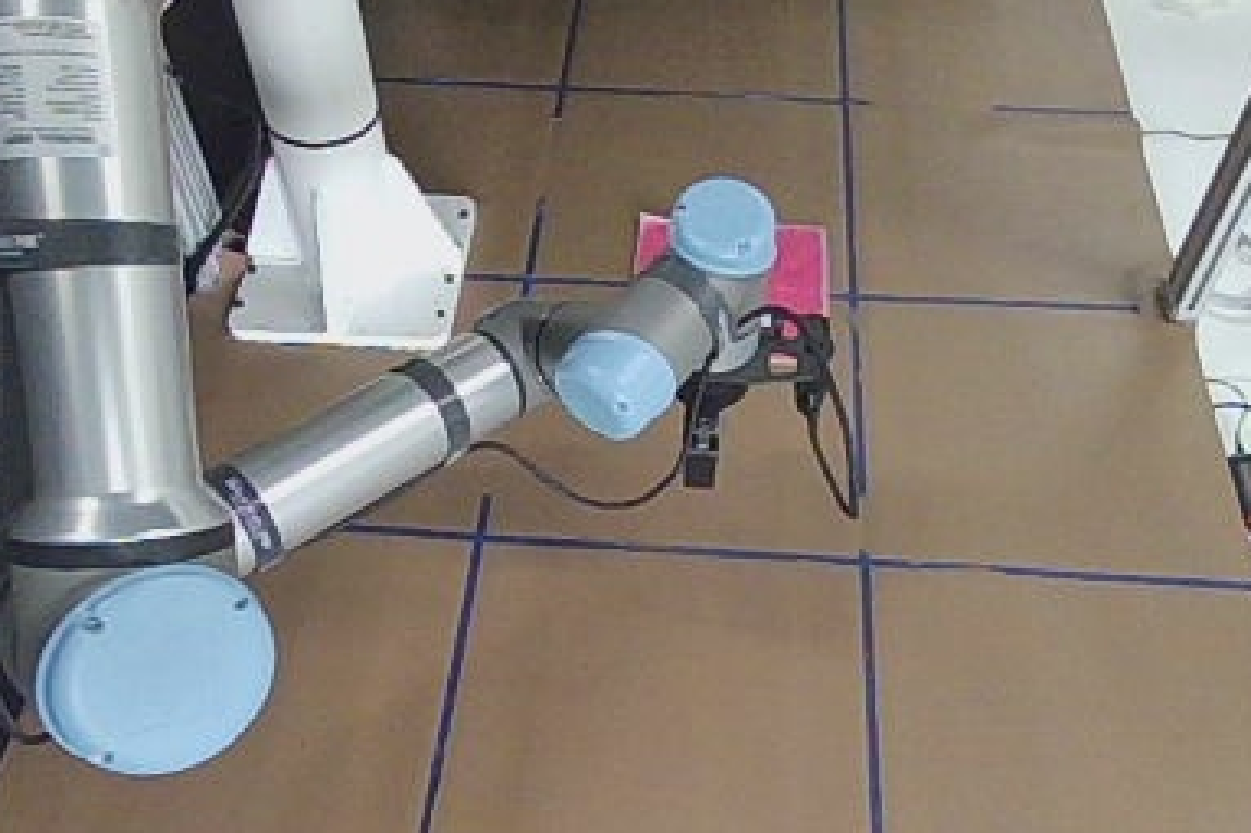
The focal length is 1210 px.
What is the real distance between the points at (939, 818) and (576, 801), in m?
0.324
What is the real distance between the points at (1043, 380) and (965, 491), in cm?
20.4
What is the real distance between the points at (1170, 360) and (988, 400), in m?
0.229
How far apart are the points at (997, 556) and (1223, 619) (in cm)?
22.4
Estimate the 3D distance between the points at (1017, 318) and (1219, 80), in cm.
81.3
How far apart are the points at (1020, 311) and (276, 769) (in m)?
0.996
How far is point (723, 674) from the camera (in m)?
1.160
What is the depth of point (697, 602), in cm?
121.2
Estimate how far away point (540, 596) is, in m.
1.216
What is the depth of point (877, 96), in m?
1.709
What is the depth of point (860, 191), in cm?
158.0
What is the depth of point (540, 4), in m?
1.843
